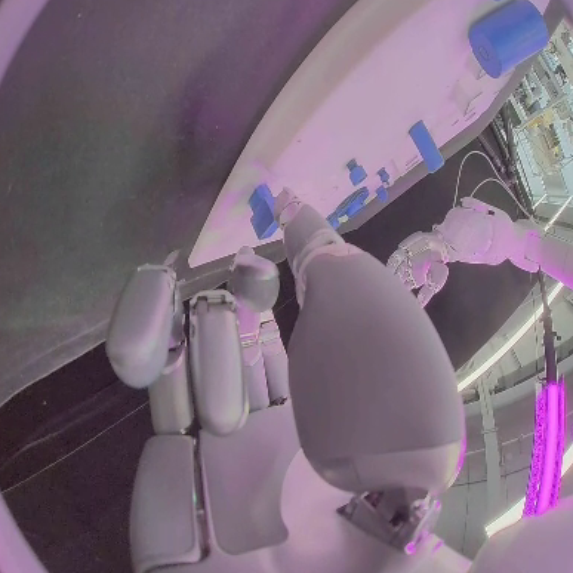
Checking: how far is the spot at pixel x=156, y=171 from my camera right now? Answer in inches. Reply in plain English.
The distance between the lens and the spot at pixel x=156, y=171 is 3.0 in.
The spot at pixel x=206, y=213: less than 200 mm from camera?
Yes.
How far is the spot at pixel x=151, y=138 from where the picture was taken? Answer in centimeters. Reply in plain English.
The z-distance from the camera to the spot at pixel x=151, y=138 is 6.1 cm.
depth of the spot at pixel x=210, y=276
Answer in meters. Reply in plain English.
The camera is separated from the spot at pixel x=210, y=276 by 0.259 m.
